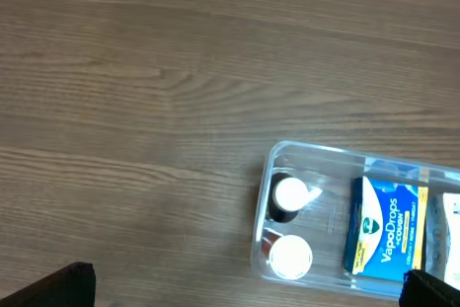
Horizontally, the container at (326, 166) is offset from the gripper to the right.
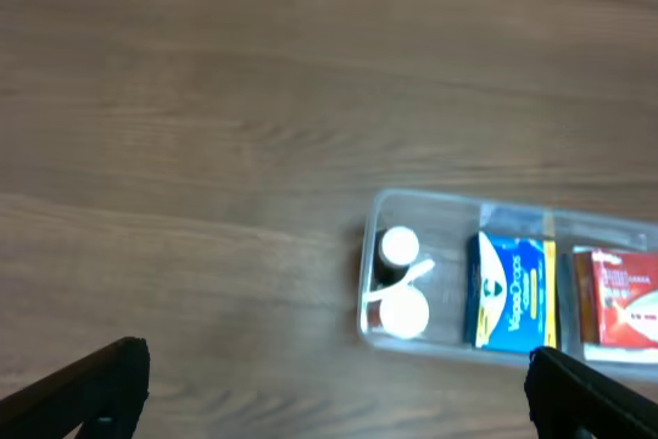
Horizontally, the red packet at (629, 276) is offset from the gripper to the right.
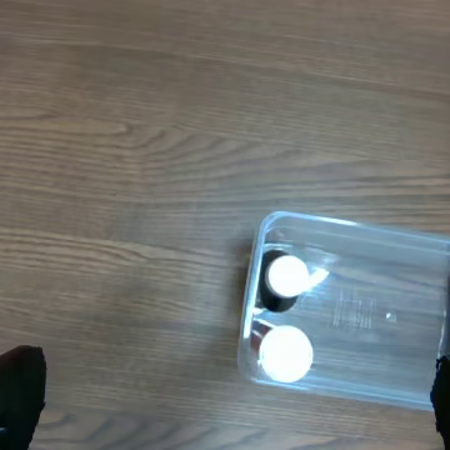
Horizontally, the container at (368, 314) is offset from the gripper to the right.
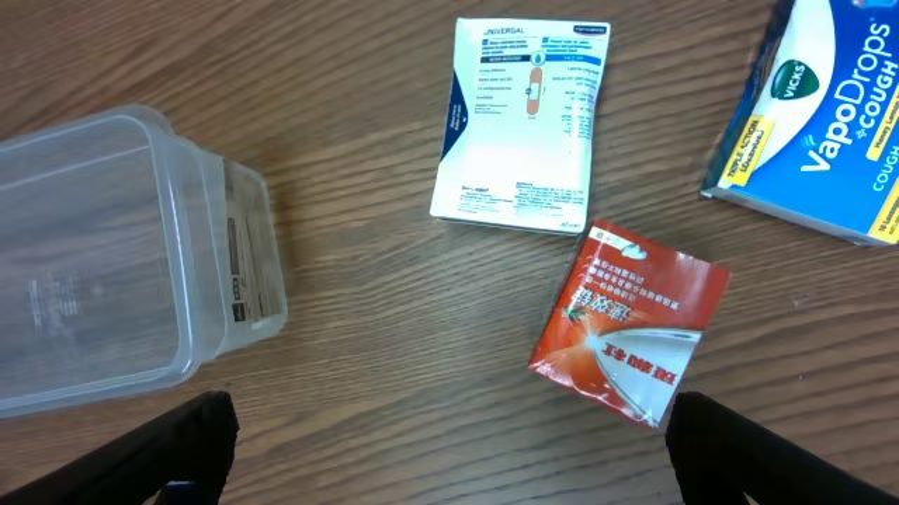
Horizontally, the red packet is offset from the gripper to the right.
